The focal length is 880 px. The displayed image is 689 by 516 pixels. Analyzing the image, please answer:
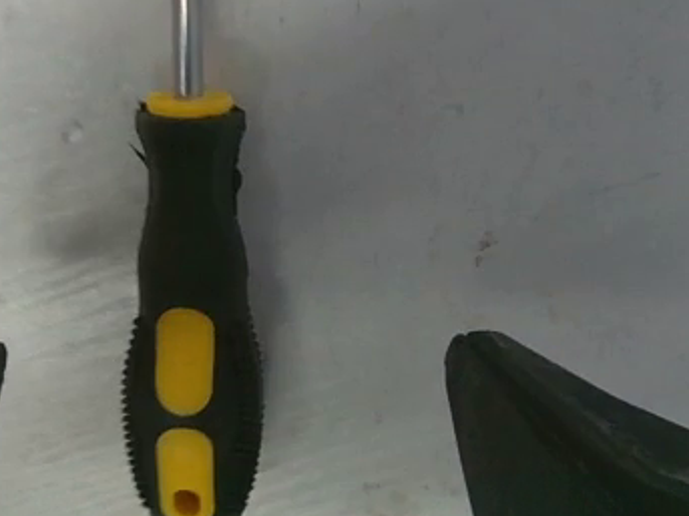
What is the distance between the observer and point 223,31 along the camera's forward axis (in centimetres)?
13.8

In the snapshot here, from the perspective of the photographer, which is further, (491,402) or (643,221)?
(643,221)

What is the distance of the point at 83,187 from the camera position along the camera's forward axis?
0.487ft

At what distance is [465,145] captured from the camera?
14.9 cm

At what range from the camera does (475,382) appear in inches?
5.28

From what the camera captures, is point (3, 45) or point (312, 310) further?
point (312, 310)

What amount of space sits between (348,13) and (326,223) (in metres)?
0.037

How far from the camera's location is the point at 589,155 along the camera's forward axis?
0.151 meters

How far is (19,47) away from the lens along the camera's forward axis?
0.137 m

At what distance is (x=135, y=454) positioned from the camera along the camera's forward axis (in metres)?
0.152

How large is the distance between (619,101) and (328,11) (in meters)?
0.050

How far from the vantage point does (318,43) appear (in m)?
0.140

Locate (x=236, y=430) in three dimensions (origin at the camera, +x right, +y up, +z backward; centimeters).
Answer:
(-1.9, -2.9, -14.8)

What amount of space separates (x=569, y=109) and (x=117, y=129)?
2.96 inches

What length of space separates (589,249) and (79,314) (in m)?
0.093

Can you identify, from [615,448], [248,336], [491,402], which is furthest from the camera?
[248,336]

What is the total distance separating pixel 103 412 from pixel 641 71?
4.55 inches

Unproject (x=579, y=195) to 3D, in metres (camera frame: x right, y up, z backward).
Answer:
(0.040, 0.011, -0.155)

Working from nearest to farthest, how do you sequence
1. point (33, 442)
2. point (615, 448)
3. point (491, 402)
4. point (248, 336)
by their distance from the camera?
point (615, 448)
point (491, 402)
point (248, 336)
point (33, 442)

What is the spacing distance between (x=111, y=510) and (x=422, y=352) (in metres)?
0.074

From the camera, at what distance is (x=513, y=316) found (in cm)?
16.5

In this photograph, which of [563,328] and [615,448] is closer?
[615,448]

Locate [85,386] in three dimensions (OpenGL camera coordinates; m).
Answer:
(-0.051, -0.025, -0.167)
